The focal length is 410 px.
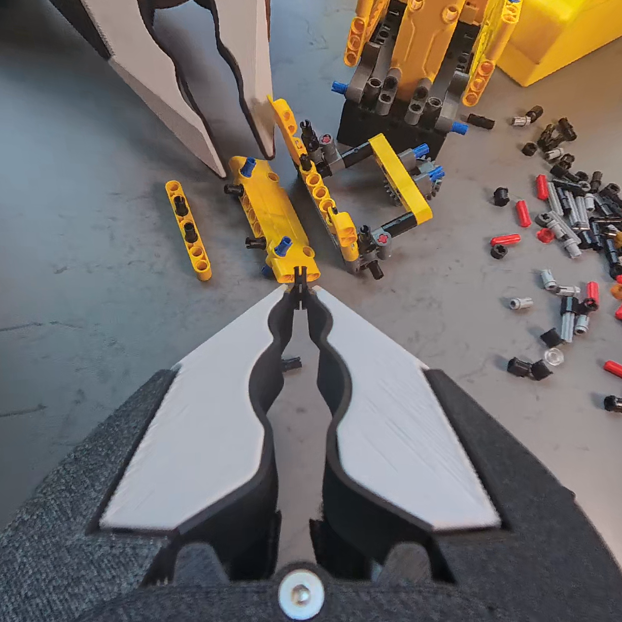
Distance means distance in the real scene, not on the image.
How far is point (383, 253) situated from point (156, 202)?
0.386ft

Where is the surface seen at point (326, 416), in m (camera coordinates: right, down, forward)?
(0.007, 0.045, 0.172)

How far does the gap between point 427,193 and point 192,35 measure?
18.8cm

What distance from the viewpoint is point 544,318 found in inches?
8.12

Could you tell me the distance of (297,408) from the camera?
0.564ft

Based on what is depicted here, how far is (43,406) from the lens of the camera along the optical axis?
16.0 centimetres

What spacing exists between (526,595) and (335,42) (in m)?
0.315

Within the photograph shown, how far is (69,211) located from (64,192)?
0.040 feet

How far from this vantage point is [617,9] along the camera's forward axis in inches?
10.50

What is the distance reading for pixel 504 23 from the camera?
0.184 metres

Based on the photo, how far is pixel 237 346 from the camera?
0.102m

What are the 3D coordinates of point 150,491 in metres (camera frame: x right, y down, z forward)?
(-0.027, 0.030, 0.066)

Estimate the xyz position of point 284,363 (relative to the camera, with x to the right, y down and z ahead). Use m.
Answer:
(-0.011, 0.023, 0.175)

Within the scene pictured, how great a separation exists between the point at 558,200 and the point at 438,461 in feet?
0.726

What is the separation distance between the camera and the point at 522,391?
0.187 m

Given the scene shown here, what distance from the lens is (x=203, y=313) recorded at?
186 mm

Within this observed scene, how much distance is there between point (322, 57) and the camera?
27.5 centimetres
